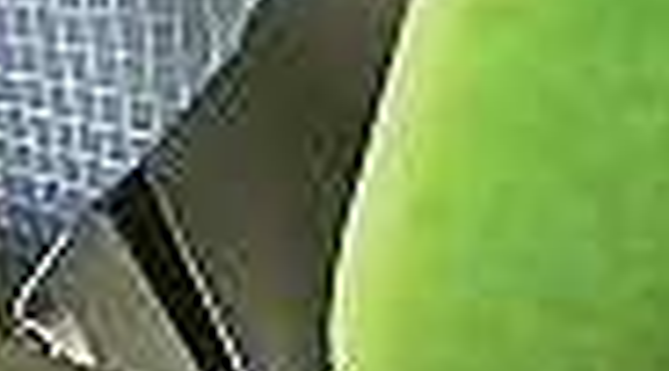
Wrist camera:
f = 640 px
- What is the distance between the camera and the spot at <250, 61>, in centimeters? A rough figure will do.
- roughly 40 cm
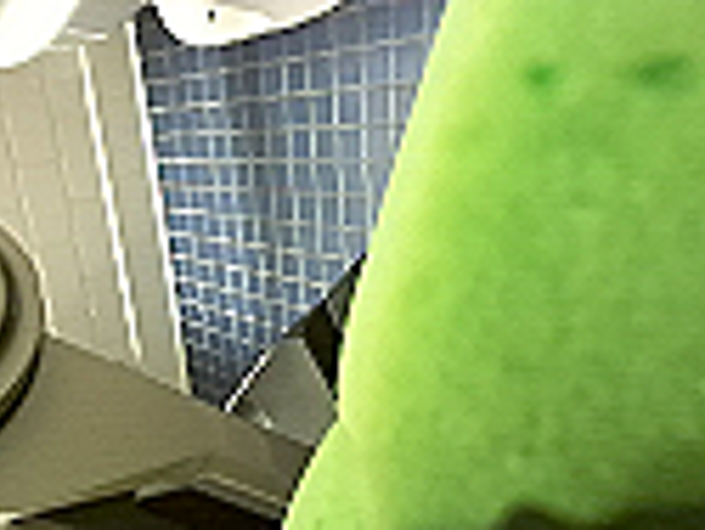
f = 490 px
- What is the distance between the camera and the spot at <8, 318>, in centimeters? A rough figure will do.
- roughly 20 cm
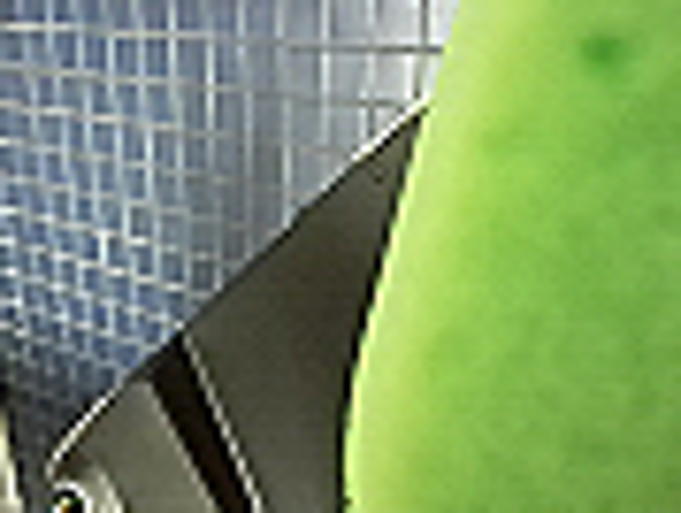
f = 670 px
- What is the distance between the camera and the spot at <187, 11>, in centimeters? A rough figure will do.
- roughly 79 cm
